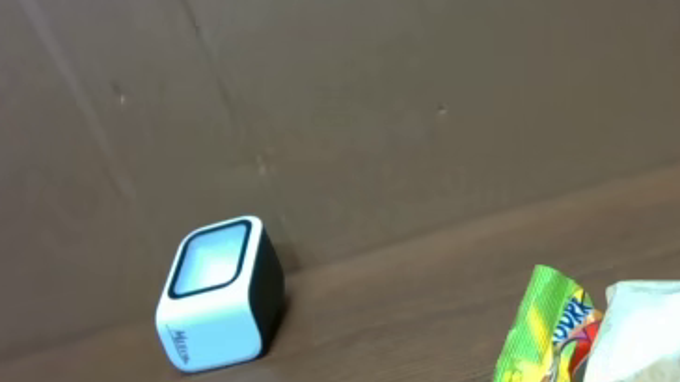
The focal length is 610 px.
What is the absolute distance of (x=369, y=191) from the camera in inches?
24.83

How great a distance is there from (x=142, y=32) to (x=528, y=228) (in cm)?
40.6

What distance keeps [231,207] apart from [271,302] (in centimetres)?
13.7

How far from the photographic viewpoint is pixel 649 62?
1.800 feet

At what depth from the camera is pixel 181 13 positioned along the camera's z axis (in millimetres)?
597

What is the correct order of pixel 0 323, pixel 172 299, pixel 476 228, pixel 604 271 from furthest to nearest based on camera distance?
pixel 0 323
pixel 476 228
pixel 172 299
pixel 604 271

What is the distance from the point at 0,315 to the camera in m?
0.74

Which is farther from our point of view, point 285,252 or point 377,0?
point 285,252

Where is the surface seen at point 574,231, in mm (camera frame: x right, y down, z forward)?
(210, 36, 517)

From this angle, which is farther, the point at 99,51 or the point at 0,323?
the point at 0,323

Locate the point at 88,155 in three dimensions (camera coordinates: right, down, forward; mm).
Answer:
(-251, -34, 660)

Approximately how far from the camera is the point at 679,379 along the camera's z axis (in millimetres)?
235

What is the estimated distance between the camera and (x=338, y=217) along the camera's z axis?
25.41 inches

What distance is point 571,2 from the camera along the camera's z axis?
0.54 meters

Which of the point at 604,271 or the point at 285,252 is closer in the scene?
the point at 604,271

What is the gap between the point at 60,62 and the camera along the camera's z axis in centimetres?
63.0

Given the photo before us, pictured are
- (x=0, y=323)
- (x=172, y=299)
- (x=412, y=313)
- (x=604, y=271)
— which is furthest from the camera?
(x=0, y=323)

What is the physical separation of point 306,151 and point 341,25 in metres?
0.13

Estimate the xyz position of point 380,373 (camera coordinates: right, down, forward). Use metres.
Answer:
(0.030, 0.133, 0.433)

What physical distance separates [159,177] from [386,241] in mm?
243

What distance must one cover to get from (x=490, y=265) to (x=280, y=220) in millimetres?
240

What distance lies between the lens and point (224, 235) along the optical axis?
58.3cm

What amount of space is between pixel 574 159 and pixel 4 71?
0.56 metres
